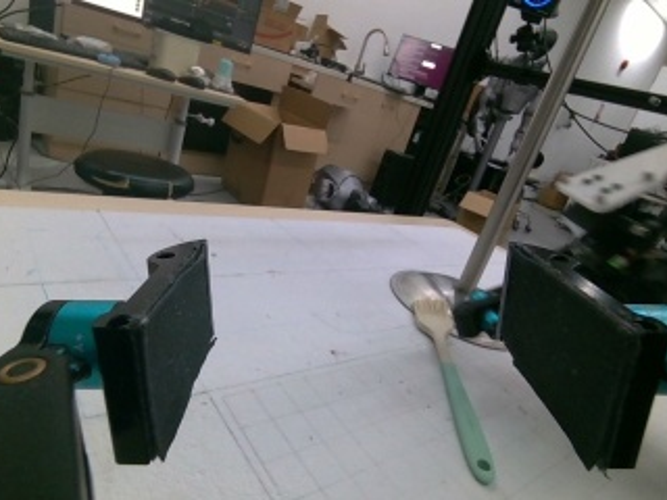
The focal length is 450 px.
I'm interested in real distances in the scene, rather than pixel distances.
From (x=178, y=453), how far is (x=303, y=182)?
2362 millimetres

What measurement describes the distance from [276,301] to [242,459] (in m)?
0.166

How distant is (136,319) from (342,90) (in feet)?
10.464

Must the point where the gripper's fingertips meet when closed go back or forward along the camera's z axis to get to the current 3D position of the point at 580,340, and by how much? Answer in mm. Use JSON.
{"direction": "back", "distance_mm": 34}

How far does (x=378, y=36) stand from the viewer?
3.411 metres

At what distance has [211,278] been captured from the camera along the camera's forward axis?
37.9cm

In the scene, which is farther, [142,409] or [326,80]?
[326,80]

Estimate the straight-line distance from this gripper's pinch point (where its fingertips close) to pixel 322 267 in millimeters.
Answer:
356

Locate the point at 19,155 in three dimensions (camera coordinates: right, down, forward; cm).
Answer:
(-121.8, -36.8, 168.7)

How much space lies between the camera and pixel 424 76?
141.85 inches

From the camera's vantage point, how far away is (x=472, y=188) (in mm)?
3667

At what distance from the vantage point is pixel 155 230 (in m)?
0.430

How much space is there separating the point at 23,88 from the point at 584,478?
205.9 cm

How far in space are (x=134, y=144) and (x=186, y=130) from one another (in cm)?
57.5

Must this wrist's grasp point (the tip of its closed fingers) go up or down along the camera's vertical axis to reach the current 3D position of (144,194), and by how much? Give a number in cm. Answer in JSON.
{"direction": "up", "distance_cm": 15.3}

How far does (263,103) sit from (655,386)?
9.786ft

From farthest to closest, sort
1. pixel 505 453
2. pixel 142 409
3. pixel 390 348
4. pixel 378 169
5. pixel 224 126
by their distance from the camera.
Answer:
pixel 378 169, pixel 224 126, pixel 390 348, pixel 505 453, pixel 142 409

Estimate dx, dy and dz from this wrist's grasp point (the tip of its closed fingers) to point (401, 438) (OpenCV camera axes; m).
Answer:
(0.036, 0.106, 0.159)

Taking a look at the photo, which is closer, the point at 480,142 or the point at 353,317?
the point at 353,317

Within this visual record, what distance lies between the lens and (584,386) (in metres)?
0.078

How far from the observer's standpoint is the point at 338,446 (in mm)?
252

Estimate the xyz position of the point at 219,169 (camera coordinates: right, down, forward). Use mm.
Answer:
(-697, -491, 2735)

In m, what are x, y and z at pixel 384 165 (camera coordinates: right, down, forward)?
(0.378, -0.635, 3.427)

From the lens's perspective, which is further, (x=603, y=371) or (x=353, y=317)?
(x=353, y=317)

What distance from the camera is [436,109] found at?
1.548 m

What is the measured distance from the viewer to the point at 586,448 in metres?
0.077

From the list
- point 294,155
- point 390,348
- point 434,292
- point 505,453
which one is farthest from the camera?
point 294,155
